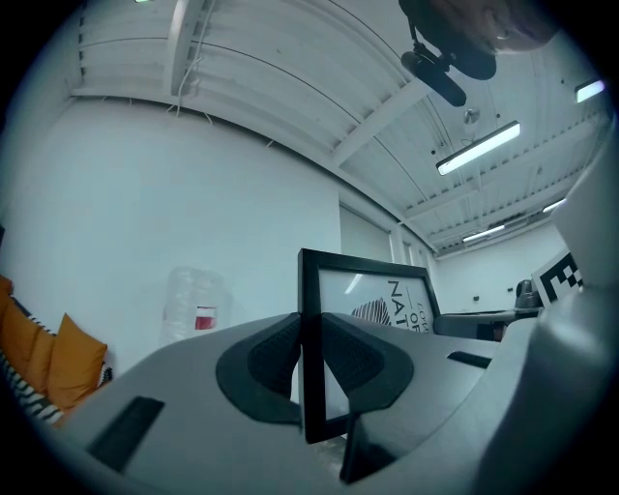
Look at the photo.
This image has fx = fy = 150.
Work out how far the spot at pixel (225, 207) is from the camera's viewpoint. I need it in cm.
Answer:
It's roughly 104 centimetres from the lens.
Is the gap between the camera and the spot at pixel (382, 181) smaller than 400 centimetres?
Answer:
Yes.
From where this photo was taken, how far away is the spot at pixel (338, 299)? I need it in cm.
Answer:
The camera is 12 centimetres from the spot at pixel (338, 299).
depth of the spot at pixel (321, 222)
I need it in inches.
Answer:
It's 63 inches away.
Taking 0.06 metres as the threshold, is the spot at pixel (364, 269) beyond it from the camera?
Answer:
Yes.
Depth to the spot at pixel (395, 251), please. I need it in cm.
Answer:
Close to 268 centimetres.
